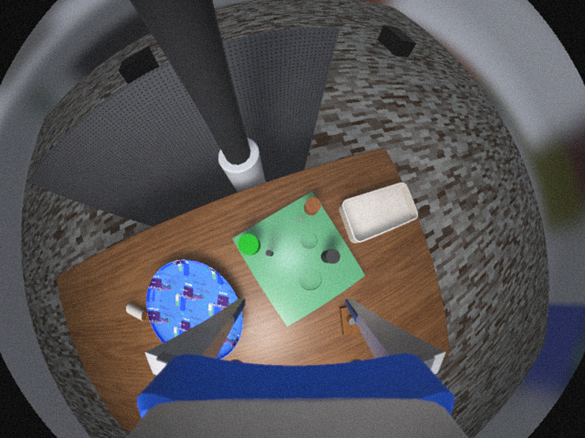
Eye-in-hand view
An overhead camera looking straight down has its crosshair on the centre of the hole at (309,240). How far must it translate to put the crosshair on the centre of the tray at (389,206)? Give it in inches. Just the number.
6.6
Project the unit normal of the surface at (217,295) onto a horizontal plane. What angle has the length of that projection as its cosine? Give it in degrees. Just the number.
90
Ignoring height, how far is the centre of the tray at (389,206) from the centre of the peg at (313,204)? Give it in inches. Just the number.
6.0
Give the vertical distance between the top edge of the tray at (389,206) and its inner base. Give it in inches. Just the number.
0.9
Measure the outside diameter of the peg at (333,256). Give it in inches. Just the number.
1.0
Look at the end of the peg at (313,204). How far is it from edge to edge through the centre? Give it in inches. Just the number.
1.1
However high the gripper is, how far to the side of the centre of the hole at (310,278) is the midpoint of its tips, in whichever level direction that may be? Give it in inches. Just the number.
1.8
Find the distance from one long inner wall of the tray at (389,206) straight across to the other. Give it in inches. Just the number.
3.3
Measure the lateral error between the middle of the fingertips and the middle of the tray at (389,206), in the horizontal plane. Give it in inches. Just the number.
9.2
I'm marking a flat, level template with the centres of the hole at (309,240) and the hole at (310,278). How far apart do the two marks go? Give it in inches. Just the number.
2.9
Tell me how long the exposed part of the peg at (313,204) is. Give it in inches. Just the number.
1.1
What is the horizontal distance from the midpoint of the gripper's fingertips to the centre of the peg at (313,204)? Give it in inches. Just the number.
5.4
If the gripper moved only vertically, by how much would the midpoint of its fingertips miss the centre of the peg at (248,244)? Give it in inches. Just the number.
3.4
